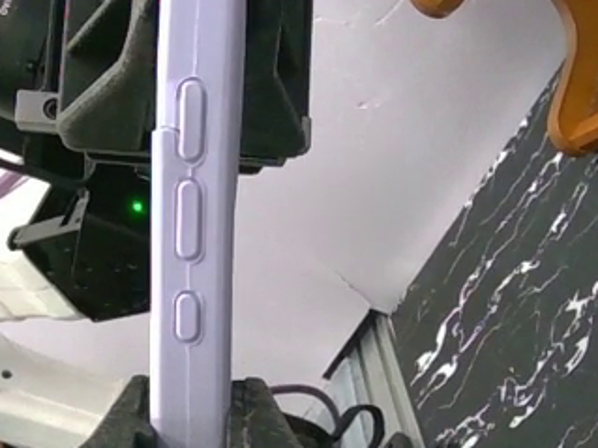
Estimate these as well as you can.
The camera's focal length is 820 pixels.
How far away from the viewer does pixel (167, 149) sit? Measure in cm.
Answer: ~11.6 cm
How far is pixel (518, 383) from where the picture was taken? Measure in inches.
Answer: ~21.3 in
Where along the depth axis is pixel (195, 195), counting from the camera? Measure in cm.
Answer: ~11.5 cm
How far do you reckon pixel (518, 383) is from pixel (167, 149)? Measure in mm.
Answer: ~471 mm
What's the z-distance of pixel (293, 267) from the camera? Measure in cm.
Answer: ~79.6 cm
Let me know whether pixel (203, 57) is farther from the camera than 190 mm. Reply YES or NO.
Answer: NO
